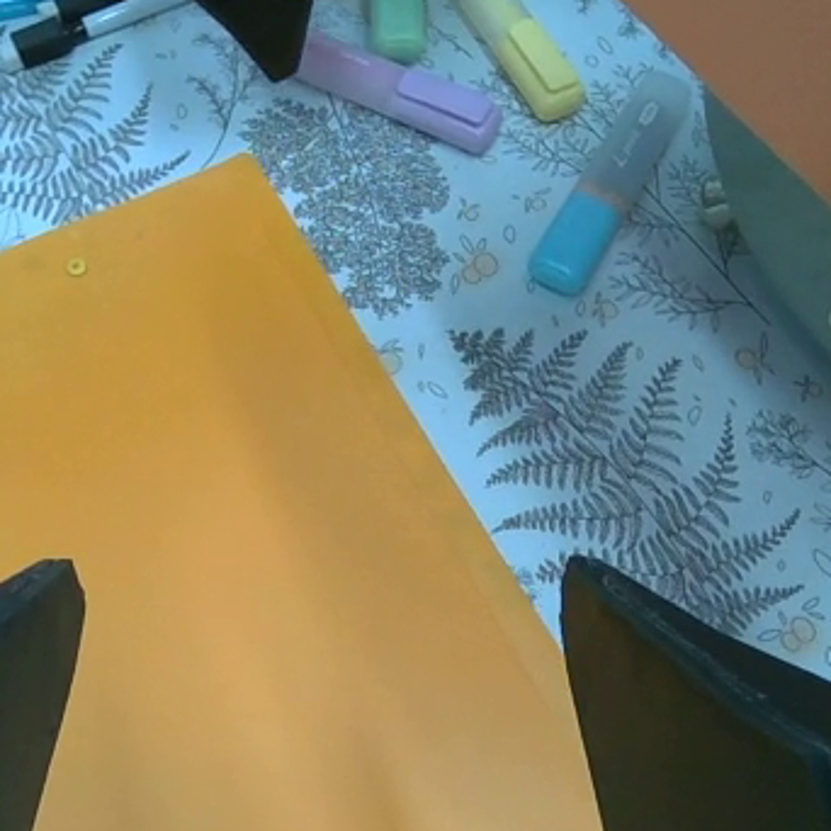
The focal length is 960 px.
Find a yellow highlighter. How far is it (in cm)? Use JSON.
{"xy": [528, 54], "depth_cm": 40.6}
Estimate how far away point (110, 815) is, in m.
0.310
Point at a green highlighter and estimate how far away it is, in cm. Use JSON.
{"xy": [399, 23], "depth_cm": 41.5}
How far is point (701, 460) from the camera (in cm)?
35.5
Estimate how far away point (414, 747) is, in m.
0.319
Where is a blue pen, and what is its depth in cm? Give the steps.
Position in the image: (577, 241)
Edge pixels: (585, 167), (638, 198)
Size in the image = √((638 − 585)² + (198 − 167)²) = 61 px
Physical size ≈ 2.4 cm
Distance = focal length × physical size / size in the image = 960 × 2.4 / 61 = 37.8 cm
